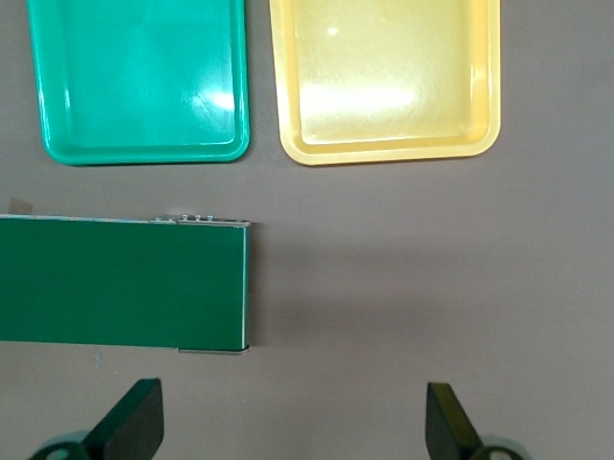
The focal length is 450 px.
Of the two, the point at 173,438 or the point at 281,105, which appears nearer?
the point at 281,105

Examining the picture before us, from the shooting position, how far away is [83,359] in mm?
625

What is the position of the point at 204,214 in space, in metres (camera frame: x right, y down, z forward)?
(-0.132, -0.020, 0.586)

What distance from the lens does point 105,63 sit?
565 millimetres

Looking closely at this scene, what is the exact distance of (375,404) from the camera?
0.613 m

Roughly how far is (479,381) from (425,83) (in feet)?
1.320

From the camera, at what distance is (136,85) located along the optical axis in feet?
1.861

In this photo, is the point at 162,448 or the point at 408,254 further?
the point at 162,448

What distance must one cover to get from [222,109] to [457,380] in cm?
47.3

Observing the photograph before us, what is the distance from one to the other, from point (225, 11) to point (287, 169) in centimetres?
20.5

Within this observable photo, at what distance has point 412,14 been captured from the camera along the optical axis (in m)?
0.536

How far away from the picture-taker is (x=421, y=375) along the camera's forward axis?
60.3cm

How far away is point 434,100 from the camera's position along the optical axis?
0.551 m

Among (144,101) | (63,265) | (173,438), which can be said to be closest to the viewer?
(63,265)

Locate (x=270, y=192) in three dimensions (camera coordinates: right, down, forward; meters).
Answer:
(-0.046, -0.048, 0.578)

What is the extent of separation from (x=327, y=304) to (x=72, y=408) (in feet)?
1.262

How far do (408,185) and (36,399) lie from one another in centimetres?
58.6

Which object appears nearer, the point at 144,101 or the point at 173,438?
the point at 144,101

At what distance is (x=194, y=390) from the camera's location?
2.045 feet

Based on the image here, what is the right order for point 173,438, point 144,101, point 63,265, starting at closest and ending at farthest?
point 63,265, point 144,101, point 173,438

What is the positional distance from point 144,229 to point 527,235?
1.551 ft

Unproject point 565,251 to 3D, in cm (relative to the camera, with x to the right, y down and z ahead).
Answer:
(33.7, 2.8, 56.8)

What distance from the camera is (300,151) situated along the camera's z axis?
0.548m
